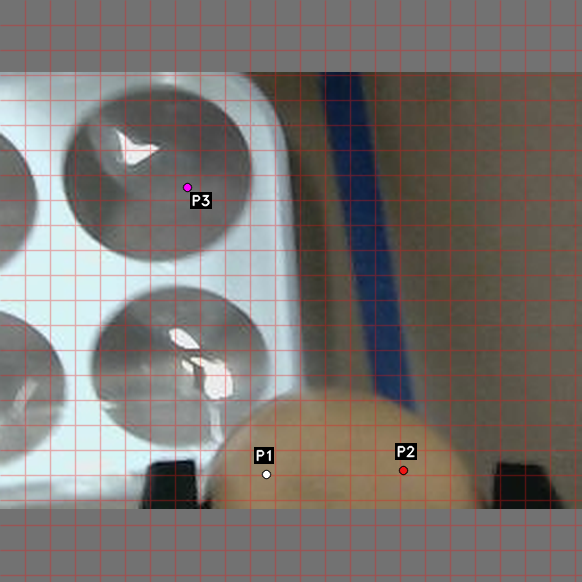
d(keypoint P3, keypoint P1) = 10.4 centimetres
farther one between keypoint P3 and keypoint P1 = Keypoint P3
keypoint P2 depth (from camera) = 14.3 centimetres
